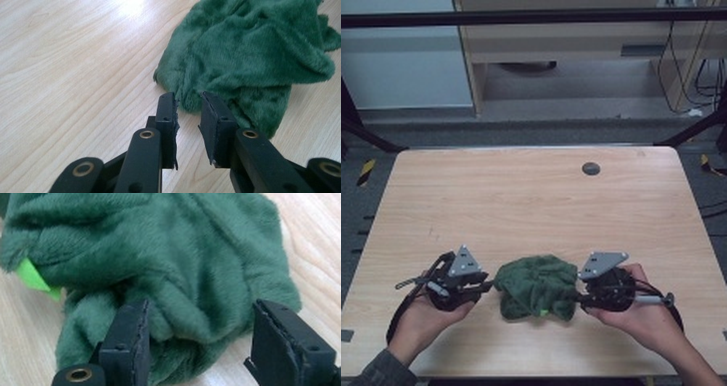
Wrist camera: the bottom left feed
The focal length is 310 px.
<question>Does the bright green tag @ [33, 278] sit beyond the 8 centimeters mark from the camera? True or false?</question>
<answer>true</answer>
<question>How far is the bright green tag @ [33, 278] to the green cloth @ [160, 241]?</question>
<answer>5.7 centimeters</answer>
<question>Measure pixel [255, 216] to pixel [186, 288], straight line.</question>
<answer>5.5 centimeters</answer>
<question>between pixel [317, 366] and the green cloth @ [160, 241] which is further from camera</question>
<answer>the green cloth @ [160, 241]</answer>
<question>Pixel [186, 288] is it farther from camera than pixel [255, 216]? True or false?</question>
<answer>false</answer>
